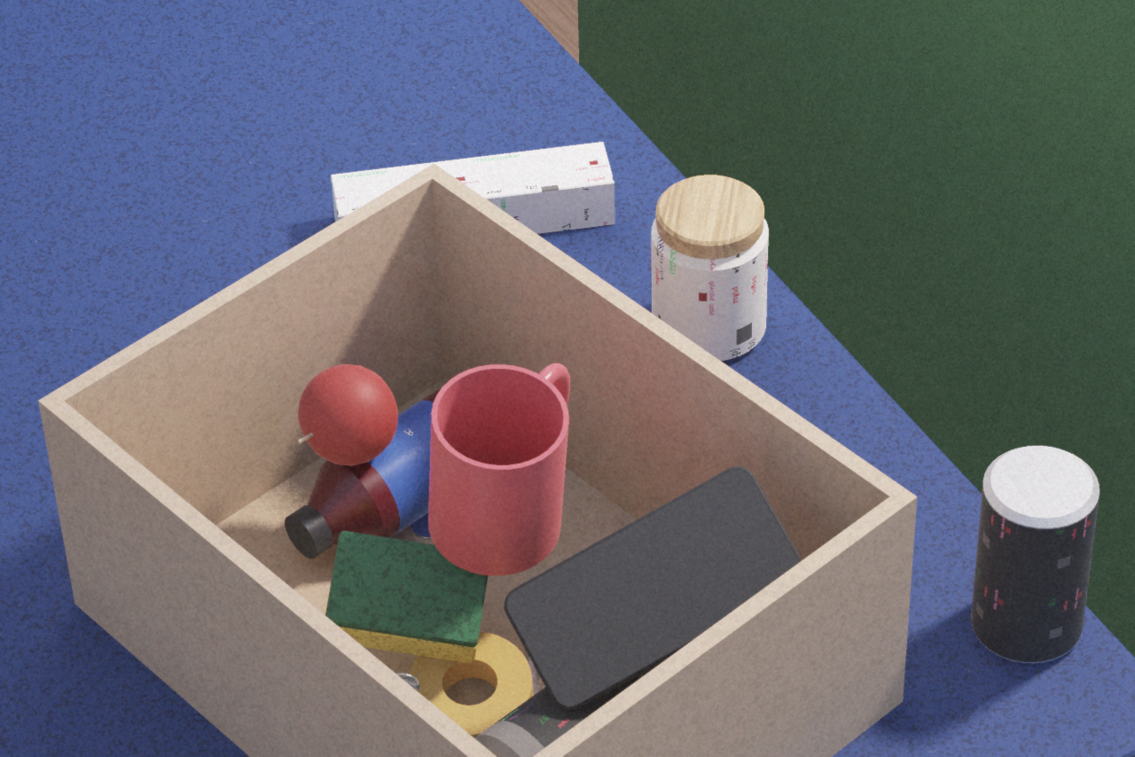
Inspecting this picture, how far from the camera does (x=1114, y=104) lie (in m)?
2.408

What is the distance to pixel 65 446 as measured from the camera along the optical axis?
191.6 centimetres

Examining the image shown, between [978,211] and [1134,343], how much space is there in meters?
0.202

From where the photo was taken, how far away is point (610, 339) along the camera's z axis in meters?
1.984

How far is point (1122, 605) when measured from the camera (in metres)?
2.670

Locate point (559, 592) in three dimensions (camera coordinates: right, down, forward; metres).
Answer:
(-0.004, 0.119, 1.871)

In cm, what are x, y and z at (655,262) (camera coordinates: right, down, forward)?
(5.6, -7.3, 213.6)

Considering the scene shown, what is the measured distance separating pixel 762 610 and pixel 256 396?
40.0 cm

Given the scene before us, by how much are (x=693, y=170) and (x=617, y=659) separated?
4.246 ft

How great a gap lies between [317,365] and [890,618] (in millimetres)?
401

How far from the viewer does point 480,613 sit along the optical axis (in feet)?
6.326

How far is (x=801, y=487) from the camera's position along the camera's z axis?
190.6 cm

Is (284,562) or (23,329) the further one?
(23,329)

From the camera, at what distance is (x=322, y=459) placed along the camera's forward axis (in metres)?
2.110

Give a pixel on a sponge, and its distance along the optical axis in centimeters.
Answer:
[405,597], 192.8 centimeters

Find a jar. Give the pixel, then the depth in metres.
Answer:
(711, 263), 2.109 metres

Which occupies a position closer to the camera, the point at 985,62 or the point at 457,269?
the point at 457,269

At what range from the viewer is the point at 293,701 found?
1.850 m
